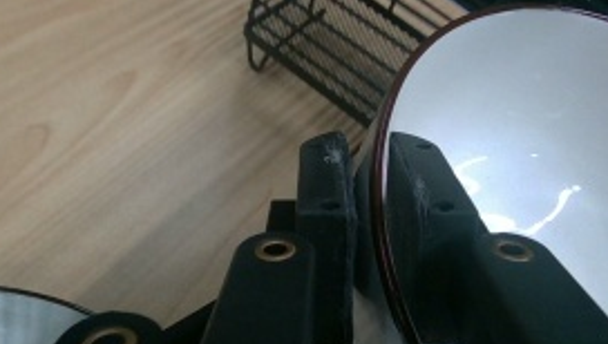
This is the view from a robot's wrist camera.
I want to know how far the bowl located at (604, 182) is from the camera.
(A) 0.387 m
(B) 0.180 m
B
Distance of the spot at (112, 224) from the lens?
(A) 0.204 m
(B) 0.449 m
A
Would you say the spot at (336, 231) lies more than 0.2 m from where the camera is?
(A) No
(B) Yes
A
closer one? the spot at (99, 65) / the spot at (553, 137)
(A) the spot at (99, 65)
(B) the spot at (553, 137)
B
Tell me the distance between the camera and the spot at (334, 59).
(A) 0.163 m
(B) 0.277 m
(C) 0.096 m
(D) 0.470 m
B
